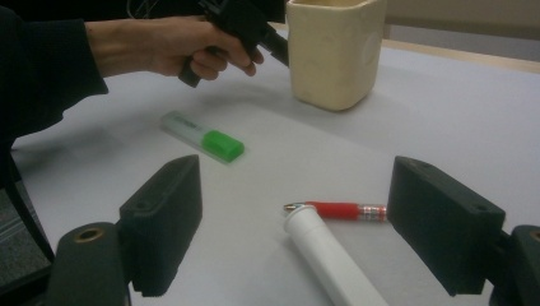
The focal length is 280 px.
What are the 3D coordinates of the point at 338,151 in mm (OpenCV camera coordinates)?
(66, -2, 267)

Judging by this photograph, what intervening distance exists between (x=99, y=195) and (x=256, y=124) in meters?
0.170

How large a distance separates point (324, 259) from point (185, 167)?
114mm

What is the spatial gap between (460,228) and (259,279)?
0.444ft

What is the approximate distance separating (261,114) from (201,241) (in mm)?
175

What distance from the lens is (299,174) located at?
0.248 m

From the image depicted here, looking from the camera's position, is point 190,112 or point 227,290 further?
point 190,112

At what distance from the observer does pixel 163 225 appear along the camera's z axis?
0.066 meters

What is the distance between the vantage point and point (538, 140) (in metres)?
0.251

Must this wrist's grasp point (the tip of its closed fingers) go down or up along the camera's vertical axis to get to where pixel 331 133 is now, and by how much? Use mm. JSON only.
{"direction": "up", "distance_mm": 27}

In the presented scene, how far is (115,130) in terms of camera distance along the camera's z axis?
1.093 ft

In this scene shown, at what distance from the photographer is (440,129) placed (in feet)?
0.915

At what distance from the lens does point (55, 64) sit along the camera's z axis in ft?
0.848

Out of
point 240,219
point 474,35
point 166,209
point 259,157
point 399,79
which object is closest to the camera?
point 166,209

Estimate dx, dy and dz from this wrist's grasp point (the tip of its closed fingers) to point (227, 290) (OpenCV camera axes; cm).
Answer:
(-3.5, 8.0, 6.1)

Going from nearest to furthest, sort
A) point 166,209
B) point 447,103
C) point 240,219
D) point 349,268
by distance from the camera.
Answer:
point 166,209, point 349,268, point 240,219, point 447,103

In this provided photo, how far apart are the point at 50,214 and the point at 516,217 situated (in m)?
0.366

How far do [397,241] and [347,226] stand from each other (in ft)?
0.114

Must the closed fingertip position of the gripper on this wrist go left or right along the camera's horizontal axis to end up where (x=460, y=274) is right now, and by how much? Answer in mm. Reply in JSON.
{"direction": "right", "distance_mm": 41}

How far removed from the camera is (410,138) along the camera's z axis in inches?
10.73

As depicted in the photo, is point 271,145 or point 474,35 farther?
point 474,35

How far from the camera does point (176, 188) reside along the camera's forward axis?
7.4cm

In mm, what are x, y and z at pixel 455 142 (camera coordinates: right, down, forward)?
(177, -10, 262)

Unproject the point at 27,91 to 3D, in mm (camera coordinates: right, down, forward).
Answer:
(-222, -57, 252)

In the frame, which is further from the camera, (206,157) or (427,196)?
(206,157)

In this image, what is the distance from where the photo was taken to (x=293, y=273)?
17.8 cm

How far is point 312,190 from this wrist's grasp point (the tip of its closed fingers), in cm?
12.5
